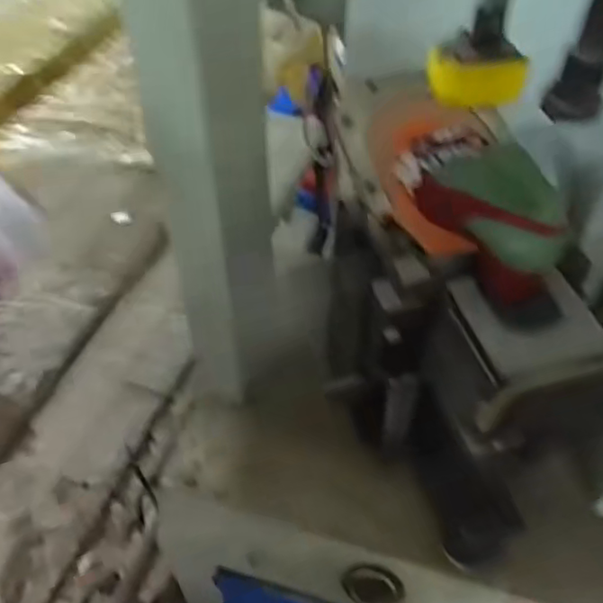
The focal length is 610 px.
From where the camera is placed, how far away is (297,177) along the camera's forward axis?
3.980 feet

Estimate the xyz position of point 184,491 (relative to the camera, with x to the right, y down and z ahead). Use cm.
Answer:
(-15.8, 25.8, 83.9)

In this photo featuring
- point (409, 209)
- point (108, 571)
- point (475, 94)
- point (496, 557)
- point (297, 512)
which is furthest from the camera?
point (108, 571)

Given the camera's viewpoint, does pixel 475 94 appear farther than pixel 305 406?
No

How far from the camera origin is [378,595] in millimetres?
837

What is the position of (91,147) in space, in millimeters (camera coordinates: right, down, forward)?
(-312, -230, 903)

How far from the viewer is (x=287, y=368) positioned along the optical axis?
867 millimetres

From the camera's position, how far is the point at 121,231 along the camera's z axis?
758 millimetres

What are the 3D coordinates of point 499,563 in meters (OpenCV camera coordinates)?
(0.250, 0.332, 0.778)

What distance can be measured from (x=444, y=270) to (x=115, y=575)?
831 mm

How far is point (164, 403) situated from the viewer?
96.7 cm

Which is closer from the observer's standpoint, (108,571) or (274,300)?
(274,300)

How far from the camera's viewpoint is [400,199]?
2.187 feet

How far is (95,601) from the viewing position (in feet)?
3.444

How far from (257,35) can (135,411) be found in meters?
0.701

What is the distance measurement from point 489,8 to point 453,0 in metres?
0.141

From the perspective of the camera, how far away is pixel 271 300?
870 millimetres

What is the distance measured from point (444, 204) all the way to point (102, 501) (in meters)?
0.615

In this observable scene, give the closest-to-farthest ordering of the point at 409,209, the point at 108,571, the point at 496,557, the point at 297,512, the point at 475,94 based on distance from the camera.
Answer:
the point at 475,94
the point at 409,209
the point at 496,557
the point at 297,512
the point at 108,571

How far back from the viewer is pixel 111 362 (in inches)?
37.60

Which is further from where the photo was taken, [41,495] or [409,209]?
[41,495]

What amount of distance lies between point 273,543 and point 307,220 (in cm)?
88.6

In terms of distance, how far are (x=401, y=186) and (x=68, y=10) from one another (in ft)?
1.222
